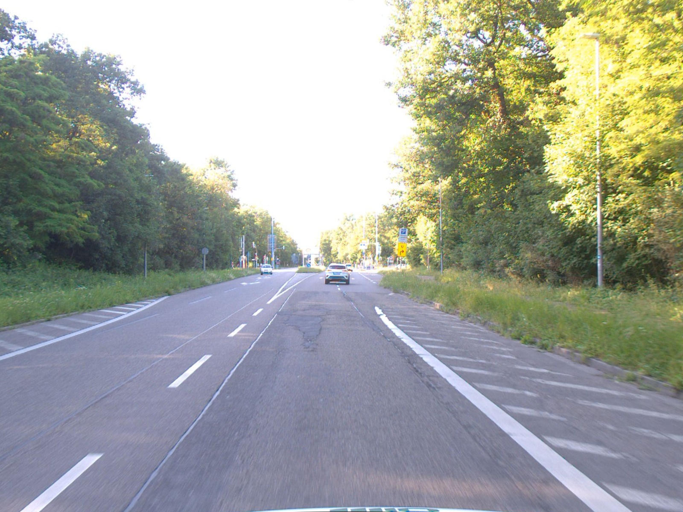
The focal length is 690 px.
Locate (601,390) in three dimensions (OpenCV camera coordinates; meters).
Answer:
(3.44, 1.69, 9.10)

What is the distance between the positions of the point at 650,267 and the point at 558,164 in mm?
4542

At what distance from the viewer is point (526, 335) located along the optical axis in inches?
589

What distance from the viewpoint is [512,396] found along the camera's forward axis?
27.8 feet

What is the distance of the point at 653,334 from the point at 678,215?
1140 cm

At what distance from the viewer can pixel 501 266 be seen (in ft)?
126

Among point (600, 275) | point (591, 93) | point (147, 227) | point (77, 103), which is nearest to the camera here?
point (591, 93)

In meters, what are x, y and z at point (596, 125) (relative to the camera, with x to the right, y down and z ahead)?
(8.29, -4.06, 22.33)

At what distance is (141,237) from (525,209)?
2948 centimetres

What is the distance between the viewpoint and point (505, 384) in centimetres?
936

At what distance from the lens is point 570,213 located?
1034 inches

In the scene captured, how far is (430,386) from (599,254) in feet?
58.7

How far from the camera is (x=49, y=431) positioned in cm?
651

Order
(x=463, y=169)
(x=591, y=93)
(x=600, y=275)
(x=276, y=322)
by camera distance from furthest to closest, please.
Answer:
(x=463, y=169)
(x=600, y=275)
(x=591, y=93)
(x=276, y=322)

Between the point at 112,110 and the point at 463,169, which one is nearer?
the point at 463,169

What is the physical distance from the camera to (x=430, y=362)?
11.4 m

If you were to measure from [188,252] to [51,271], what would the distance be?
39.1 metres

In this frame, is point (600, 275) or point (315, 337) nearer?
point (315, 337)

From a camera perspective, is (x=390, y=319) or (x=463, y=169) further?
(x=463, y=169)

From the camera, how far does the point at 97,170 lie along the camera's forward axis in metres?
43.6

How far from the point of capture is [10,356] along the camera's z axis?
12.9 meters

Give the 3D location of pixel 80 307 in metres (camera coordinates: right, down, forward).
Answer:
(-9.34, 1.75, 24.74)

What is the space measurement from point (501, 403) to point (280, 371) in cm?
344
